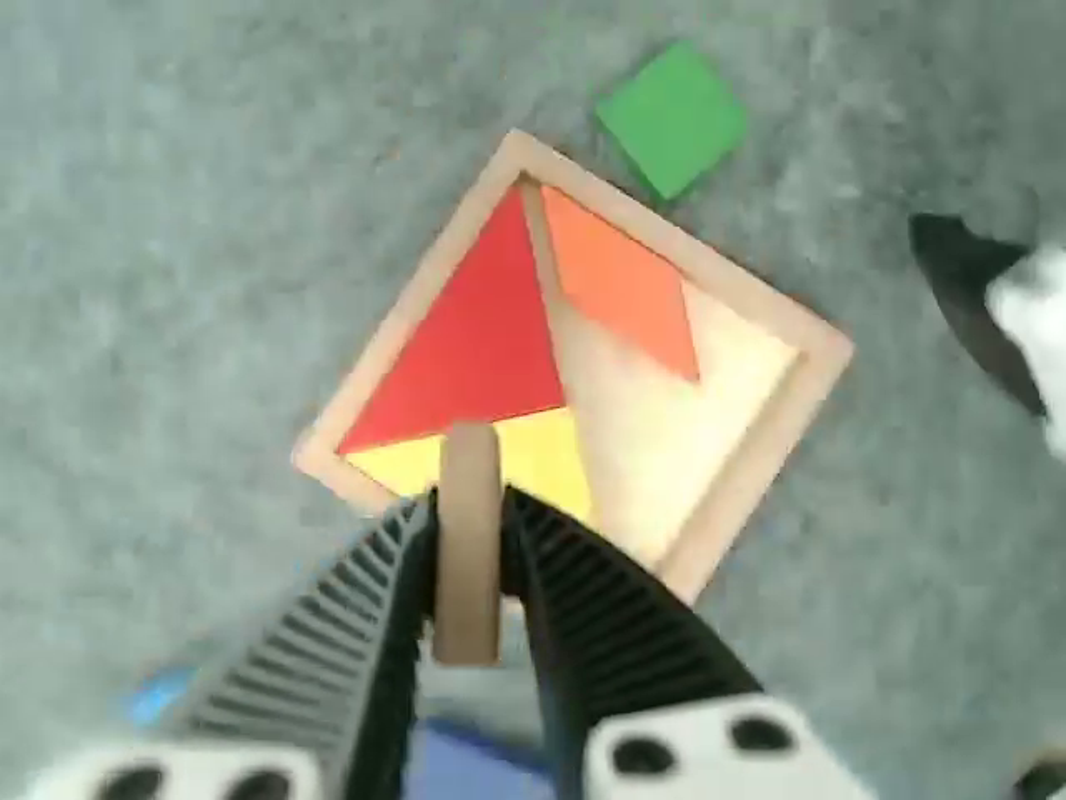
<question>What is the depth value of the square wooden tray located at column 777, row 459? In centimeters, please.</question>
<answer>22.2 cm</answer>
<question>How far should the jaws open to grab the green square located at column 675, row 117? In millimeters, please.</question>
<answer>37 mm</answer>
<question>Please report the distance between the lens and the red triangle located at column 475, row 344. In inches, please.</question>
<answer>9.0 in</answer>
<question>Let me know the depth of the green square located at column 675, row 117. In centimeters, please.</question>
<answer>23.0 cm</answer>
